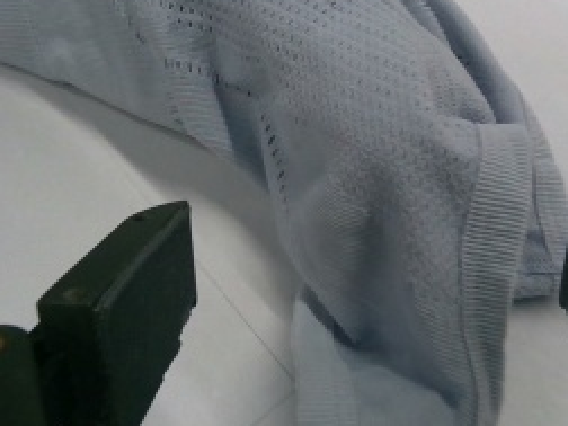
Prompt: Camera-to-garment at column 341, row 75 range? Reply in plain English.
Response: In this image, the depth of the garment at column 341, row 75 is roughly 12.9 centimetres.

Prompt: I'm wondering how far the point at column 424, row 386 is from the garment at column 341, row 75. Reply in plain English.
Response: The distance separating the garment at column 341, row 75 and the point at column 424, row 386 is roughly 8.4 centimetres.

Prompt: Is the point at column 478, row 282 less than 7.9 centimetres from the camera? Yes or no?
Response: no

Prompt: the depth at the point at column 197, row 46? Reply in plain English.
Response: The distance between the camera and the point at column 197, row 46 comes out to 16.7 centimetres.

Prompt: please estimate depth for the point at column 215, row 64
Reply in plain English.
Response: The point at column 215, row 64 has a depth from the camera of 17.0 centimetres.

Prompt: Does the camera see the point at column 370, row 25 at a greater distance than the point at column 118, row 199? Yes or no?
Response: no

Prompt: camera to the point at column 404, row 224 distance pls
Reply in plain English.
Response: The point at column 404, row 224 sits 11.9 centimetres from the camera.

